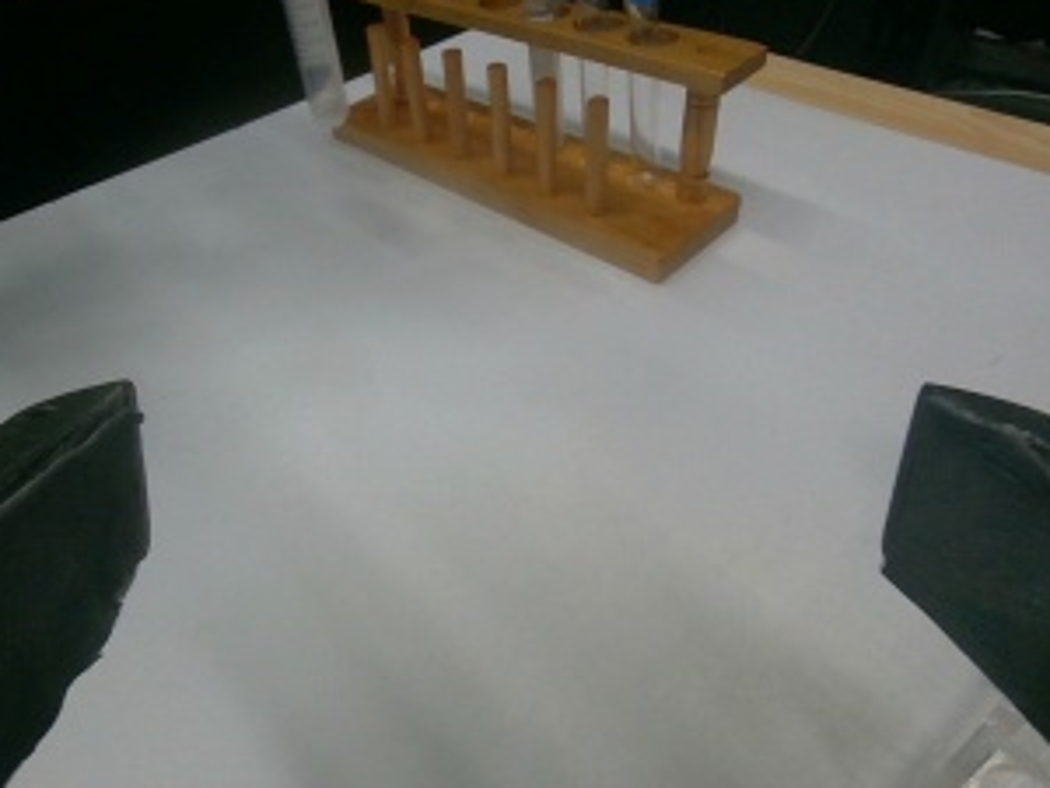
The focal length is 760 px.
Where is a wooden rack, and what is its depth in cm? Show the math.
Position in the image: (554, 180)
Endpoints: (516, 219), (563, 3)
Size in pixels = √((563 - 516)² + (219 - 3)²) = 221 px
Physical size ≈ 10.4 cm
Depth = focal length · physical size / size in pixels = 760 · 10.4 / 221 = 35.8 cm
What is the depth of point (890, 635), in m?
0.22
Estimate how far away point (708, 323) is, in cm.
32.0
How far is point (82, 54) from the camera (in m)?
0.95
